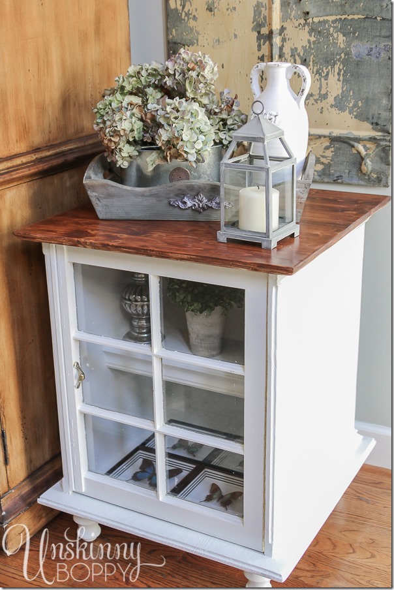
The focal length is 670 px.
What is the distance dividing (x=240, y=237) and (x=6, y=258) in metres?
0.59

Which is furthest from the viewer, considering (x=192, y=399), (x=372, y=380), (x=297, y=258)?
(x=372, y=380)

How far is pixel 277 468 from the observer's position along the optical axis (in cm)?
142

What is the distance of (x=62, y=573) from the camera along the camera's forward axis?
167 centimetres

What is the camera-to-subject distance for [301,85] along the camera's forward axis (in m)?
1.75

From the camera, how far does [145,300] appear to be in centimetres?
149

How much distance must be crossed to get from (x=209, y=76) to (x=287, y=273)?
0.55 meters

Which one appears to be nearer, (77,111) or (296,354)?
(296,354)

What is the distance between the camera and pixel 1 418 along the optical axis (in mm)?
1657

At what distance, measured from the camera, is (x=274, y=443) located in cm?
140

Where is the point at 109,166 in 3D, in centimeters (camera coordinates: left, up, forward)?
(22, 32, 167)

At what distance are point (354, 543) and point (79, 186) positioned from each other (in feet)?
3.85

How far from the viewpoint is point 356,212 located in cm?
155

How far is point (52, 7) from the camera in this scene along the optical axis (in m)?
1.60

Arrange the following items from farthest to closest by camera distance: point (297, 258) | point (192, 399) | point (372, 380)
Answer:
point (372, 380) → point (192, 399) → point (297, 258)

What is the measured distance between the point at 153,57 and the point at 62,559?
1.40 m

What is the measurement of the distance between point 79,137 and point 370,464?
1275 millimetres

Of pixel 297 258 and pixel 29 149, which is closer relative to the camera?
pixel 297 258

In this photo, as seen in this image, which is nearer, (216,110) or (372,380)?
(216,110)

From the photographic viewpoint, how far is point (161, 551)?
1727 millimetres

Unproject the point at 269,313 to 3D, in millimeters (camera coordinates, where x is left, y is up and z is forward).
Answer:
(-142, -36, 1316)

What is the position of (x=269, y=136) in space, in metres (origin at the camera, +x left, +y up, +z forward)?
(-0.14, 0.31, 1.32)

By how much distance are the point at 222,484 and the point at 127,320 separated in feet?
1.41
